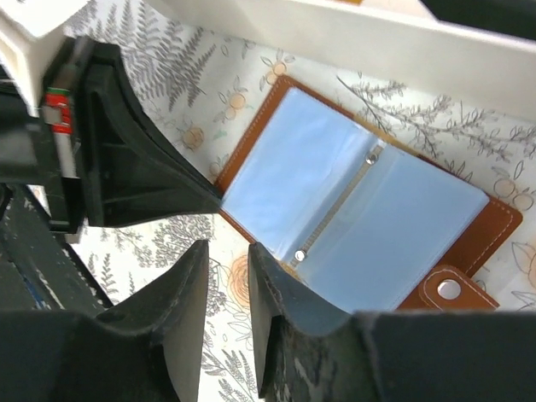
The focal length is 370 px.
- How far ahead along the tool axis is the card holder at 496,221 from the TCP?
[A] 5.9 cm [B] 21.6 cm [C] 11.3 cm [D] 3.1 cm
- D
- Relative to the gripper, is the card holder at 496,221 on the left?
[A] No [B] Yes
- A
